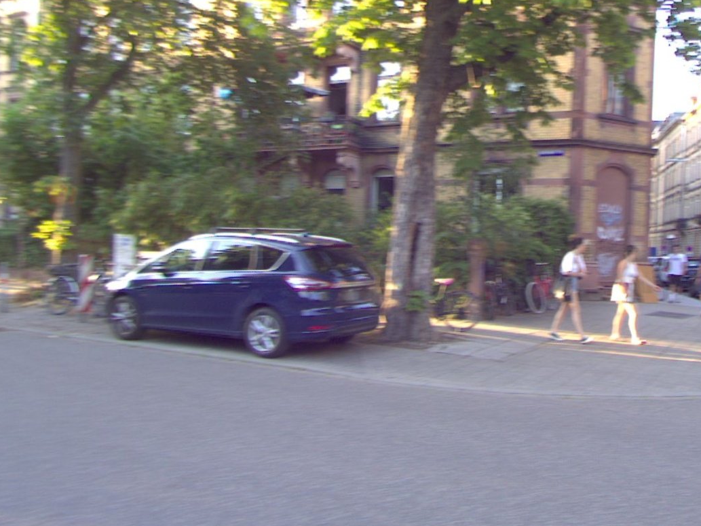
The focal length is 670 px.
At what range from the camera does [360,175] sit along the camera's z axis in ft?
77.2

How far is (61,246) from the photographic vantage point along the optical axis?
16087mm

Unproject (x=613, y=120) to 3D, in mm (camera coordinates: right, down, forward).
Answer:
(7981, -4181, 19286)

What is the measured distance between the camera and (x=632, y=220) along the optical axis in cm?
1968

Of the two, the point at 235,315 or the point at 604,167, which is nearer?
the point at 235,315

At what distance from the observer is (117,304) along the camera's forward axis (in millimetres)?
11115

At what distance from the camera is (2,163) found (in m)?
20.3

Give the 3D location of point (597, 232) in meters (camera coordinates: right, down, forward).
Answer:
(7.49, -0.89, 19.40)

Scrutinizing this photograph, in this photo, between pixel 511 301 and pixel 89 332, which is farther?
pixel 511 301

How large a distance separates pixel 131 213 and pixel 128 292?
8914 millimetres

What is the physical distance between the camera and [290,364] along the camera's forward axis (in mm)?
8805

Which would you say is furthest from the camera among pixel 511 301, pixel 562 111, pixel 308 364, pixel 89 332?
pixel 562 111

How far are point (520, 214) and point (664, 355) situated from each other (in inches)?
271

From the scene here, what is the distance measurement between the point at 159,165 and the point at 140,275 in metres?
10.5

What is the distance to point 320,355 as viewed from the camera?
9.24m

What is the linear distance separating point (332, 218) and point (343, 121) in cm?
876

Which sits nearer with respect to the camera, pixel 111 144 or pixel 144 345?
pixel 144 345

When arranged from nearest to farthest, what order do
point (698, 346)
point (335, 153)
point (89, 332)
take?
point (698, 346), point (89, 332), point (335, 153)

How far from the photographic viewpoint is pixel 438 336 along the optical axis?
10.6m

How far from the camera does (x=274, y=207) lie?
16.3 meters

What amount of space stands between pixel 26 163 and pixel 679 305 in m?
18.8

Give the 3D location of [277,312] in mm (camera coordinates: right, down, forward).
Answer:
(-954, 643, 9401)

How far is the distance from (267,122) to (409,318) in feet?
26.7
